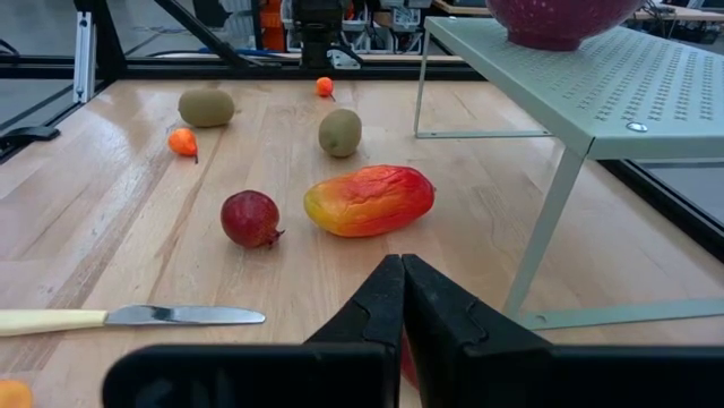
Which way should the camera pan to bring the small orange fruit seen at (182, 139) to the centre of the view, right or left?
left
From the camera's view, which way, left or right, would the gripper need to slide to meet the small orange fruit seen at (182, 139)?
left
